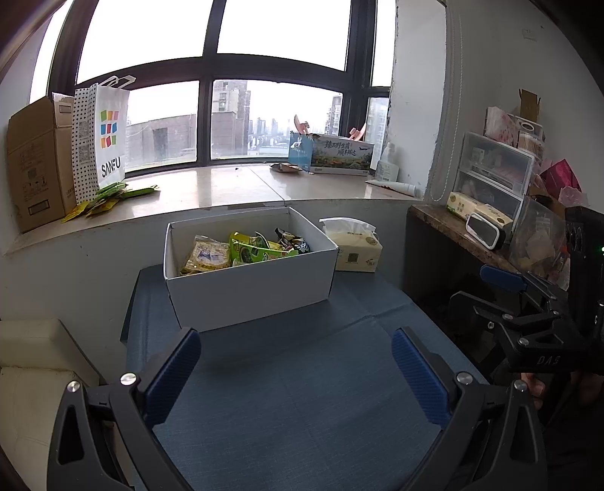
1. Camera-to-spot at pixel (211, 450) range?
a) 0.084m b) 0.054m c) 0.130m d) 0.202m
d
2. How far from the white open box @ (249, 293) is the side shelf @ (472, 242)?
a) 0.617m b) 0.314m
a
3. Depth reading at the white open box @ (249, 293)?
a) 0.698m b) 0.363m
b
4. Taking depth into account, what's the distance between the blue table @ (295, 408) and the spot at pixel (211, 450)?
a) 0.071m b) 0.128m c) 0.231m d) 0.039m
b
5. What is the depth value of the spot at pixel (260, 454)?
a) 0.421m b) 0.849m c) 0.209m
c
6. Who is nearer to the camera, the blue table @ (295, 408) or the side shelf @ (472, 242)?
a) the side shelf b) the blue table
b
